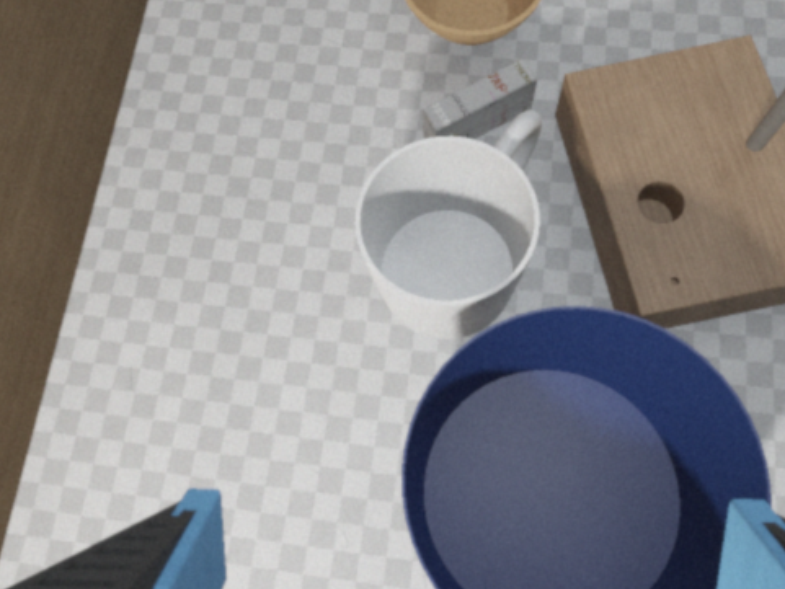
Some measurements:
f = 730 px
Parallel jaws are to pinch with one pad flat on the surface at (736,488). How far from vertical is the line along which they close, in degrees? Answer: 89
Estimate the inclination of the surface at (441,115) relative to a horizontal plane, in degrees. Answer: 1
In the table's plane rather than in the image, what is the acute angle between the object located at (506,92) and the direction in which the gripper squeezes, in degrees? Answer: 29
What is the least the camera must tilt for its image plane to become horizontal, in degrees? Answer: 19
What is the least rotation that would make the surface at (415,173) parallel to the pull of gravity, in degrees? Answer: 3
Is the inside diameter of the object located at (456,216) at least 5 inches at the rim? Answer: no
